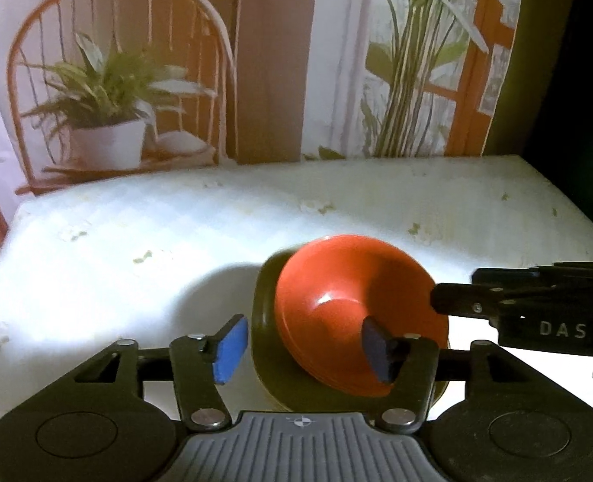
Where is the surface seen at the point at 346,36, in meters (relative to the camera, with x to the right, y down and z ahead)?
(0.067, -0.282, 0.380)

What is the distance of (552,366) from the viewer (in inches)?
8.49

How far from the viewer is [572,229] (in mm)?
359

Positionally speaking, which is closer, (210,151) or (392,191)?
(392,191)

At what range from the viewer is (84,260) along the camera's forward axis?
285mm

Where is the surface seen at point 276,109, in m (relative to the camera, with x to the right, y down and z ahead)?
(-0.030, -0.192, 0.448)

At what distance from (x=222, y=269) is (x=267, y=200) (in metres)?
0.112

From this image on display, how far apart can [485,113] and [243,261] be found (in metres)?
0.494

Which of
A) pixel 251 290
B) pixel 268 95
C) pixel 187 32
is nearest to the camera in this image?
pixel 251 290

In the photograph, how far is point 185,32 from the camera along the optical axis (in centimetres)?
34.2

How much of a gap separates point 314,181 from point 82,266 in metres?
0.288

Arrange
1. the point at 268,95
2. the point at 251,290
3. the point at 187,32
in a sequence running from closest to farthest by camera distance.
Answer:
the point at 251,290, the point at 187,32, the point at 268,95

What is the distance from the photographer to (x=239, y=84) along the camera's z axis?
16.22 inches

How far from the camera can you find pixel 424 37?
381 mm

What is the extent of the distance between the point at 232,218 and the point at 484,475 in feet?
1.067

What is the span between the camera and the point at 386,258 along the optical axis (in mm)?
221

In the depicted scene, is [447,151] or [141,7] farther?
[447,151]

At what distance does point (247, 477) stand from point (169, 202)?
35.4 centimetres

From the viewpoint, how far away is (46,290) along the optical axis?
25.4cm

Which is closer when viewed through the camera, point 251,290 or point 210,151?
point 251,290

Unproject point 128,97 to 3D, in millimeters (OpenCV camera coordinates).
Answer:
(-240, -204, 386)

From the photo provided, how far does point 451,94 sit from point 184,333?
1.676 ft

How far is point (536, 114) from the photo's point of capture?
49.7 cm
